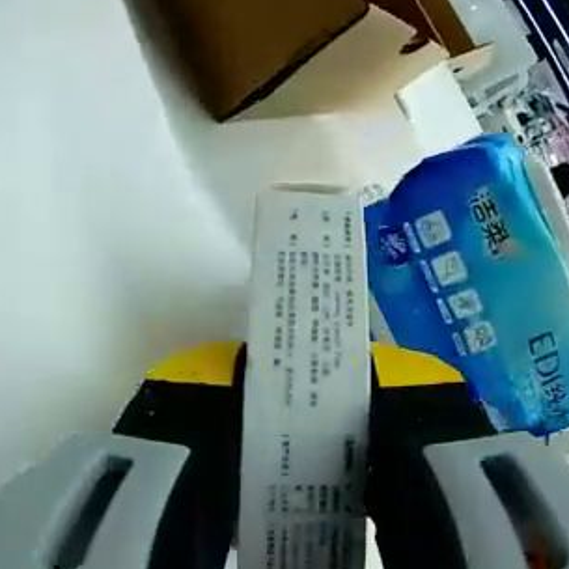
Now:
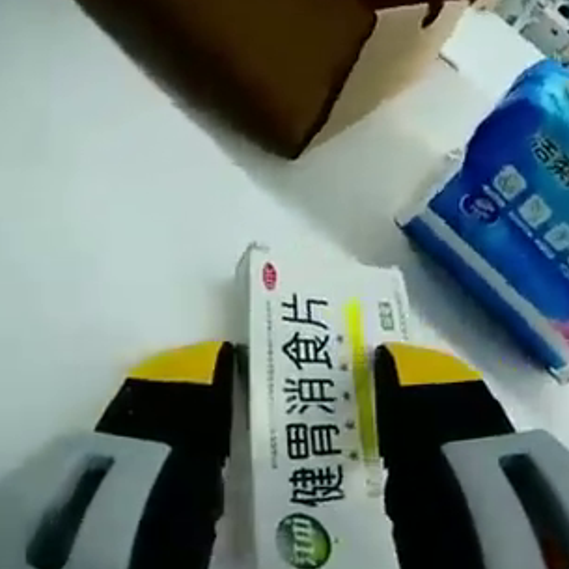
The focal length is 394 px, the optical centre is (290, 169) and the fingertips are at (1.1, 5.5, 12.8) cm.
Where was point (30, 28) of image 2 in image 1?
out of view
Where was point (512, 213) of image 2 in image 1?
[423, 262]
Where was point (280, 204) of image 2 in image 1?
[187, 163]
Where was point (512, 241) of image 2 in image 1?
[411, 292]
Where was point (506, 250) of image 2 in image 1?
[401, 300]
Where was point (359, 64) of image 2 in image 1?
[328, 51]
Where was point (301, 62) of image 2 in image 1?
[271, 26]
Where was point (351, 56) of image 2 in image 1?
[322, 40]
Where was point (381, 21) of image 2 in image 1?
[370, 18]
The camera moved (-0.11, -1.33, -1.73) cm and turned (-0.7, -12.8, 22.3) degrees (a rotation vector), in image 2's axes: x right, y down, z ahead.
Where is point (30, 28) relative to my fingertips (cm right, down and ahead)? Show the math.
Match in image 1: out of view, so can't triangulate
Depth ≈ 19.7 cm
Right of the camera ≈ -16.4 cm
Down from the camera ≈ -8.9 cm
From the fingertips = (right, down, depth) - fingertips = (-16.4, -8.9, 19.7) - (1.1, 5.5, 12.8) = (-17.5, -14.4, 6.9) cm
Between the fingers? no
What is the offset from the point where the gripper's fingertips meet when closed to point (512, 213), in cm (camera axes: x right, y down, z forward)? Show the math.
Match in image 1: (423, 262)
Lens distortion: too large to triangulate
Depth ≈ 15.7 cm
Right of the camera ≈ 10.0 cm
Down from the camera ≈ 2.0 cm
From the fingertips = (right, down, depth) - fingertips = (10.0, 2.0, 15.7) - (1.1, 5.5, 12.8) = (8.9, -3.5, 2.9) cm
Between the fingers? no
